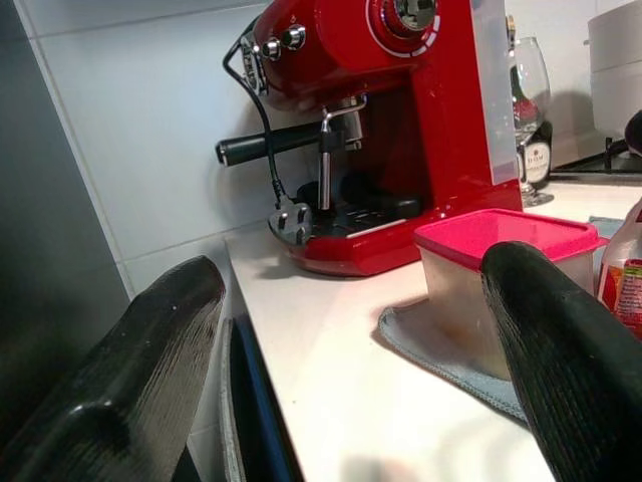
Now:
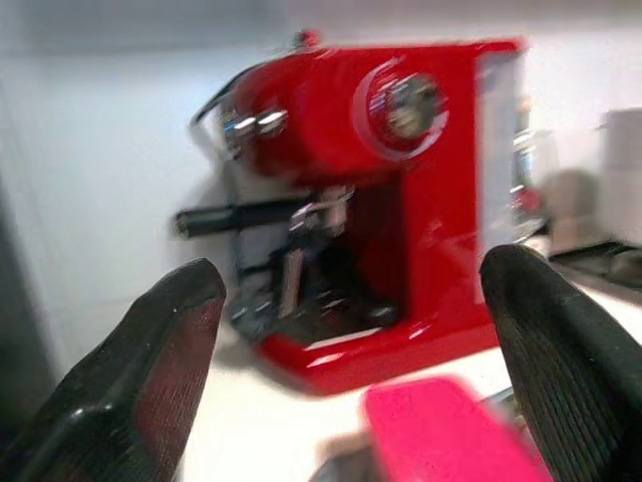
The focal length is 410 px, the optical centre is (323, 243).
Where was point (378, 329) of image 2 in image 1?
[406, 220]
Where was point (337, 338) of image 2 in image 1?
[373, 228]
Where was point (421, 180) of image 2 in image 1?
[426, 76]
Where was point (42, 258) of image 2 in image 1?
[101, 213]
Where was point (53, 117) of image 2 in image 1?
[97, 87]
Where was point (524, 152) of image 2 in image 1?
[516, 69]
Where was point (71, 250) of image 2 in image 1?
[124, 204]
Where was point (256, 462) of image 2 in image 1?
[317, 320]
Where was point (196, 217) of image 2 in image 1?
[233, 145]
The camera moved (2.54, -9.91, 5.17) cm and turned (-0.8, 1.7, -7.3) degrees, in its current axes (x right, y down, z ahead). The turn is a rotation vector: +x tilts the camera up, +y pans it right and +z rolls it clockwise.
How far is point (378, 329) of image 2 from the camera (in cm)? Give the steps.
Match in image 1: (406, 220)
Lens distortion: small
With the camera's turn undone = (406, 220) rotated by (0.8, -1.7, 7.3) degrees = (396, 224)
Parallax in y = 224 − 329 = -105 px
Pixels from centre = 224 − 243 = -19 px
Depth = (focal length × move down − pixels from centre × move ahead) / parallax = (410 × (-9.91) − (-19) × 5.17) / (-105) = (-4063.1 − (-98.23)) / (-105) = -3964.87 / (-105) = 37.8 cm
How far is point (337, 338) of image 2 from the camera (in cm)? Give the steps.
Match in image 1: (373, 228)
Lens distortion: small
With the camera's turn undone = (373, 228) rotated by (0.8, -1.7, 7.3) degrees = (363, 228)
Parallax in y = 228 − 338 = -110 px
Pixels from centre = 228 − 243 = -15 px
Depth = (focal length × move down − pixels from centre × move ahead) / parallax = (410 × (-9.91) − (-15) × 5.17) / (-110) = (-4063.1 − (-77.55)) / (-110) = -3985.55 / (-110) = 36.2 cm
